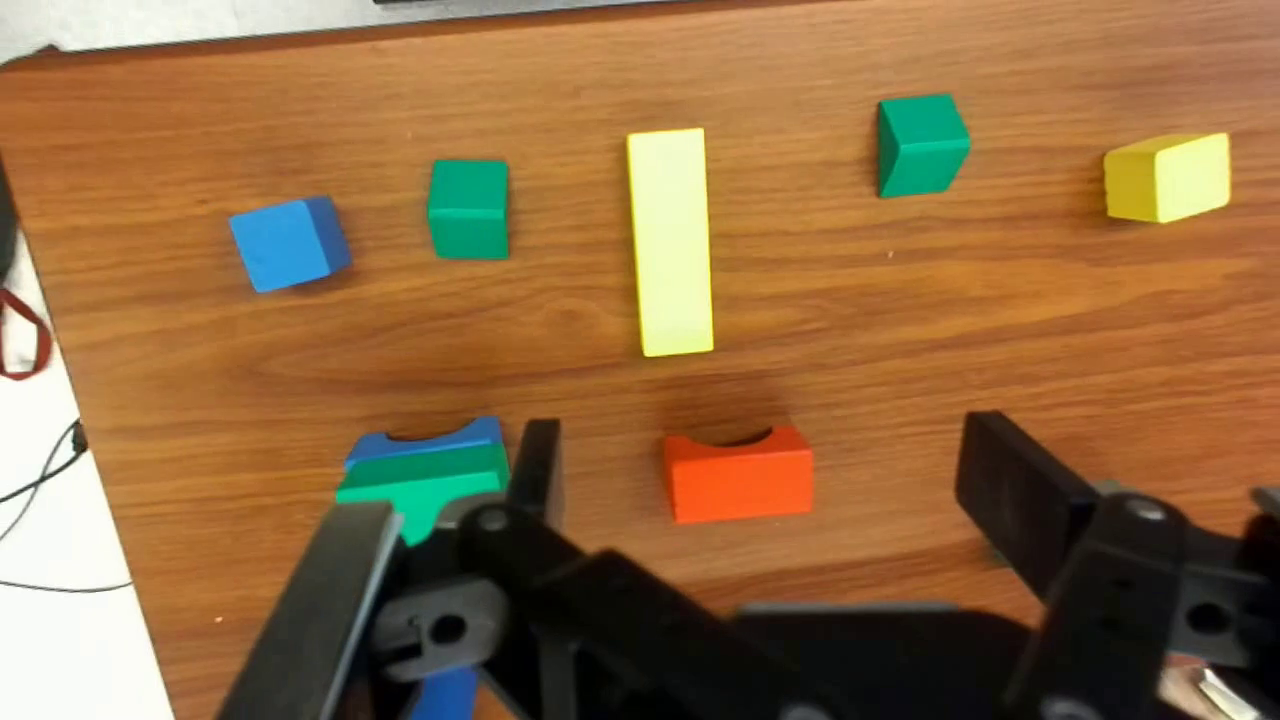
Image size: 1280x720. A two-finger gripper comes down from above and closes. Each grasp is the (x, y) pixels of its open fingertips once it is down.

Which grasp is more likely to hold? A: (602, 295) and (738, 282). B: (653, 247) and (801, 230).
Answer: A

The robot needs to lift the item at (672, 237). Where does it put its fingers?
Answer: [[606, 248], [728, 238]]

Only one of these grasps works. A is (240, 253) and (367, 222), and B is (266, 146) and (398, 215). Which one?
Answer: A

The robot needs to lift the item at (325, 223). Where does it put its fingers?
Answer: [[237, 203], [364, 277]]

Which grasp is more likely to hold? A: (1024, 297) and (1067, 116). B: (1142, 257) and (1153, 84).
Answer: B

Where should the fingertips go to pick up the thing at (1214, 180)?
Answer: [[1139, 245], [1153, 98]]

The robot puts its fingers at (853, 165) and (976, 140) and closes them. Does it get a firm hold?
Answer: Yes

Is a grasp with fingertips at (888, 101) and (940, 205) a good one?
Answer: No

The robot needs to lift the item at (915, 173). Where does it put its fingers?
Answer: [[855, 152], [977, 140]]

